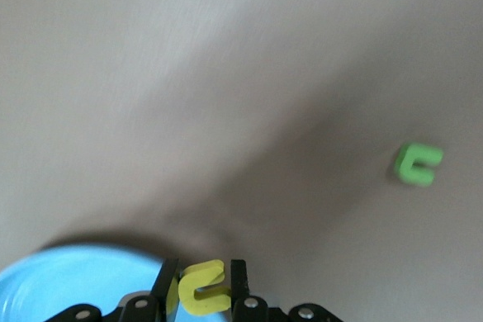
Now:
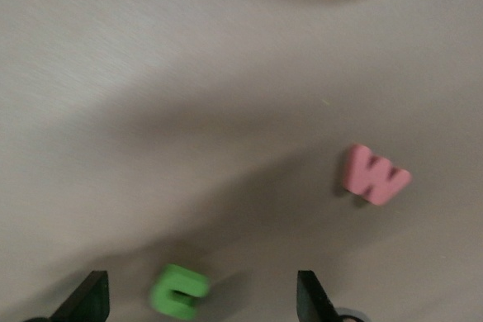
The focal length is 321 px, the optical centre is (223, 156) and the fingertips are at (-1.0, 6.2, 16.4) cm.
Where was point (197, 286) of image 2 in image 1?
[433, 156]
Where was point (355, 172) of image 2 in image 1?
out of view
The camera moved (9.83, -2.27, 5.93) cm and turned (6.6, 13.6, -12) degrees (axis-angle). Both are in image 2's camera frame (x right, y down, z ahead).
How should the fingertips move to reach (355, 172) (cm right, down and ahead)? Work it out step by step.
In image 1: out of view, so can't triangulate
Estimated depth ~ 16.4 cm
Right of the camera = (x - centre x) * depth / focal length = (355 - 223) * 16.4 / 321 = 6.7 cm
Down from the camera = (y - centre y) * depth / focal length = (172 - 156) * 16.4 / 321 = 0.8 cm
Offset = (right, down, depth) - fingertips = (6.7, 0.8, 16.4) - (-1.0, 6.2, 16.4) = (7.7, -5.4, 0.0) cm
Would closing now pinch that exact spot? no
